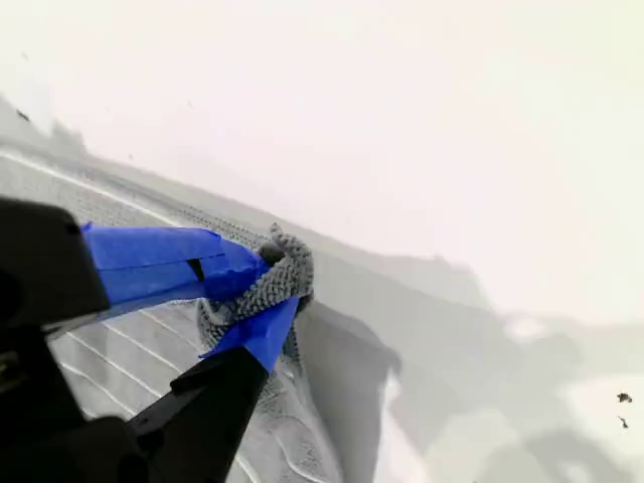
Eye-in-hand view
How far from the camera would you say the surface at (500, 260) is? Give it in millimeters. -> About 148 mm.
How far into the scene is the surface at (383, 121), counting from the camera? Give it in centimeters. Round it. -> 15 cm.
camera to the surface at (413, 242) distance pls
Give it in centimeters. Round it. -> That's 16 cm.
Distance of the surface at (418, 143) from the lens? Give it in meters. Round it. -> I'd say 0.15 m.
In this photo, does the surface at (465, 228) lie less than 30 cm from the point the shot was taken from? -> Yes.
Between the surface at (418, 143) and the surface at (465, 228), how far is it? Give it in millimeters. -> roughly 32 mm
